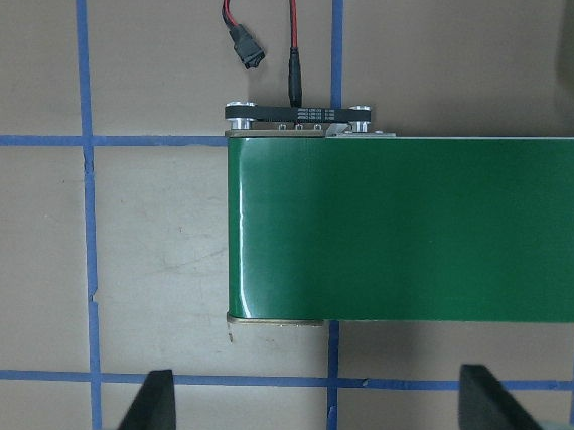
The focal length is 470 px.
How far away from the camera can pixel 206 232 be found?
453 millimetres

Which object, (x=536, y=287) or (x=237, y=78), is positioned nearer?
(x=536, y=287)

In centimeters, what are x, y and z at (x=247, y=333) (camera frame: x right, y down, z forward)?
(-4.0, 11.8, 46.4)

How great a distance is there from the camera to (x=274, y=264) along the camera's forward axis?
38.2 cm

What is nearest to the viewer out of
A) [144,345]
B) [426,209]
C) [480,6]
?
[426,209]

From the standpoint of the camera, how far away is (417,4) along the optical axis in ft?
1.40

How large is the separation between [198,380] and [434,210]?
28.3 centimetres

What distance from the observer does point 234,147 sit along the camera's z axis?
0.37 meters

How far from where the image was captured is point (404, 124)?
43.8 cm

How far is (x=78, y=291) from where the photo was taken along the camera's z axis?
1.516ft

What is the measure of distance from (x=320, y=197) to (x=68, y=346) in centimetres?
30.2

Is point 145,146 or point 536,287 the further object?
point 145,146

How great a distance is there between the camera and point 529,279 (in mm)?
382

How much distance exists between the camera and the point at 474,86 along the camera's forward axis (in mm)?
434

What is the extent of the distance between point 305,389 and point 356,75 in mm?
310

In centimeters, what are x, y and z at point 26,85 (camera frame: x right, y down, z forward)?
(-24.9, -12.4, 43.9)

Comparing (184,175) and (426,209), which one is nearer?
(426,209)

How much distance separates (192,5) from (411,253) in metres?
0.30

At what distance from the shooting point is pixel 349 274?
382 millimetres

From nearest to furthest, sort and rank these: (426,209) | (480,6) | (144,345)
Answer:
1. (426,209)
2. (480,6)
3. (144,345)

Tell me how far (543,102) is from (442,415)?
0.32 metres

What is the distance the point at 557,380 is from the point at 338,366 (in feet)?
0.70

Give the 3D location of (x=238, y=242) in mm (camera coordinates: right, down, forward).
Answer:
(-40, 22, 381)
